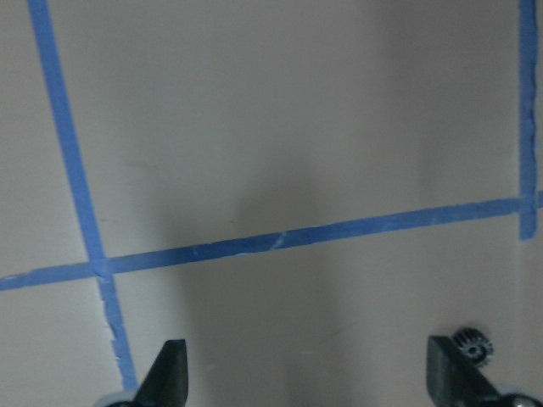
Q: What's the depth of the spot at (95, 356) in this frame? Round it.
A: 24cm
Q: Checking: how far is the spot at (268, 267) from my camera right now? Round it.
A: 23cm
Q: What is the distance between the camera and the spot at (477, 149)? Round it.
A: 21cm
